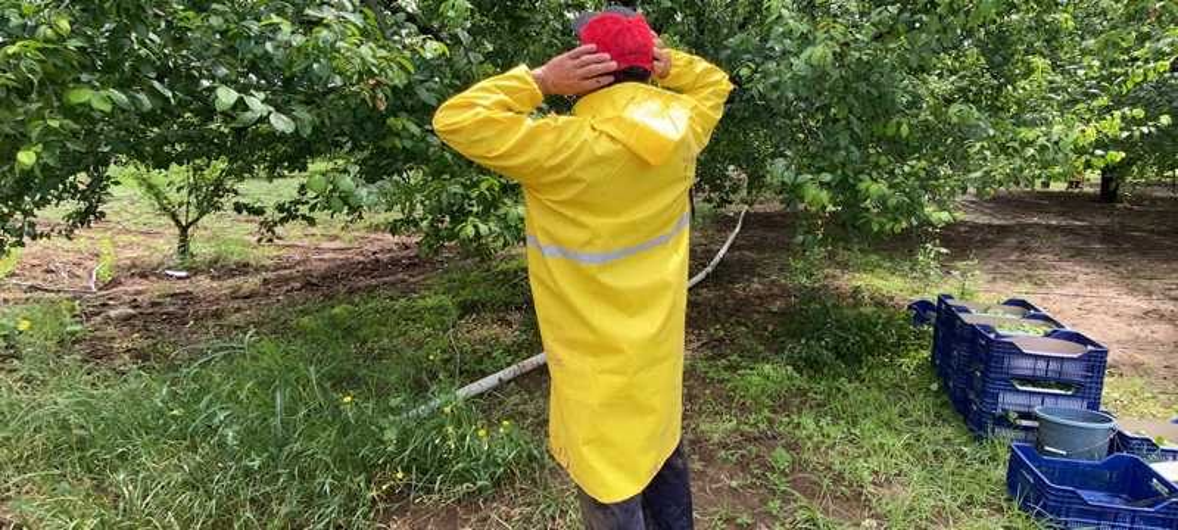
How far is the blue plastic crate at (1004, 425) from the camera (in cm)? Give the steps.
Edges: (965, 422), (1036, 426)
Actual size ≈ 33.9 cm
Apparent size = √((1036 − 965)² + (426 − 422)²) = 71 px
Focal length ≈ 740 px
Depth = focal length × actual size / apparent size = 740 × 33.9 / 71 = 353.3 cm
